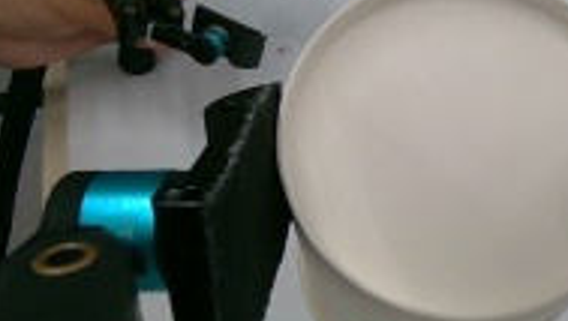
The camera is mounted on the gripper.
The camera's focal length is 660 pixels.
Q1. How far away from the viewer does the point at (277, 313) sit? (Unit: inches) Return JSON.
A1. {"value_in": 12.3}

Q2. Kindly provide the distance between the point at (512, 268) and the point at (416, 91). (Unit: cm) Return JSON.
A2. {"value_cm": 3.0}

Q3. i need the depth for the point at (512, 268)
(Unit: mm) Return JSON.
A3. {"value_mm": 87}

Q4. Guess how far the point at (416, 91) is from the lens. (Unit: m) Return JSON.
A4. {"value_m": 0.098}

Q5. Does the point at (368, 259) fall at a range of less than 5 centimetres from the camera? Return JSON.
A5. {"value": false}

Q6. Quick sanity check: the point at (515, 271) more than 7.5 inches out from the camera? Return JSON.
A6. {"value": false}

